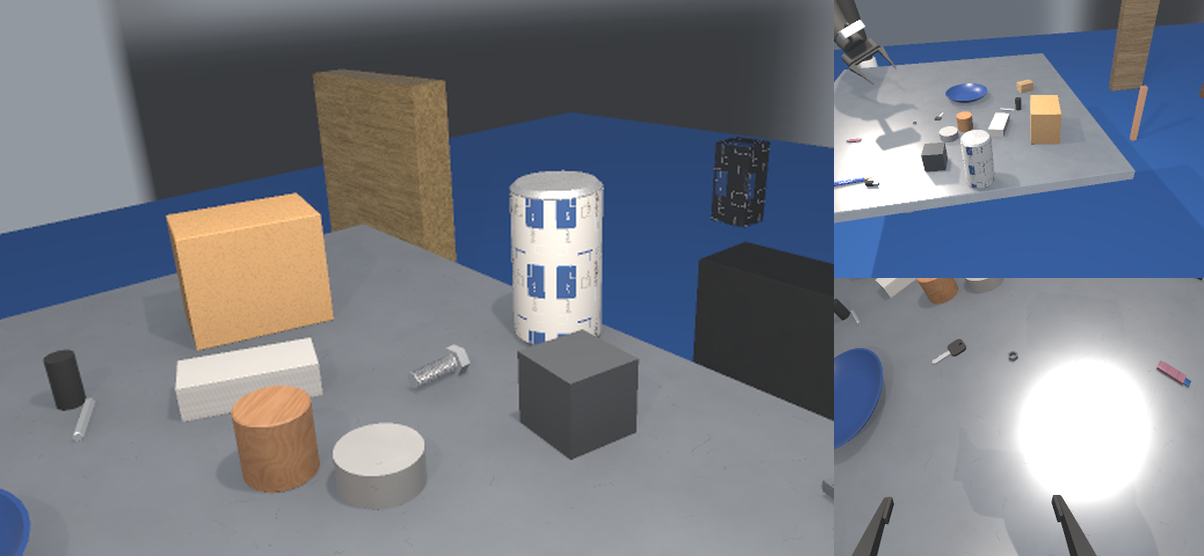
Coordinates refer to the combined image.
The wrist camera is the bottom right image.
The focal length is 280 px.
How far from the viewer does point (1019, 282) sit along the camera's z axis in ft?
1.143

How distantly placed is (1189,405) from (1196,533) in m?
0.122

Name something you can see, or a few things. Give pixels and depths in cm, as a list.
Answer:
- plug (1173, 374): 25.9 cm
- key (952, 350): 31.4 cm
- bowl (841, 399): 31.8 cm
- cylinder (938, 282): 32.3 cm
- nut (1011, 353): 29.9 cm

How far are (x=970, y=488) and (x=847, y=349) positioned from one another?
0.299 metres

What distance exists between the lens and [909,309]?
0.367 meters

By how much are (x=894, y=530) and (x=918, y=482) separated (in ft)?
0.181

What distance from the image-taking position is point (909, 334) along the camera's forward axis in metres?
0.345

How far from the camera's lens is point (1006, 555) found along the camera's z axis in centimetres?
22.1

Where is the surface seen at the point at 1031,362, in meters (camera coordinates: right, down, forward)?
(0.014, -0.058, 0.294)

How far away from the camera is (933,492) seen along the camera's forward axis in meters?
0.253

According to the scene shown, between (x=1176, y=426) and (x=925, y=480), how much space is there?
9.95 inches

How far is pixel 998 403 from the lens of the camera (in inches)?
11.04

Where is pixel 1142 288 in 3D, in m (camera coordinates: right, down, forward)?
(0.165, -0.167, 0.317)

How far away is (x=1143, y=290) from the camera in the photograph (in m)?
0.315

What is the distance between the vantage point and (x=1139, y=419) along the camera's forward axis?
0.252 meters
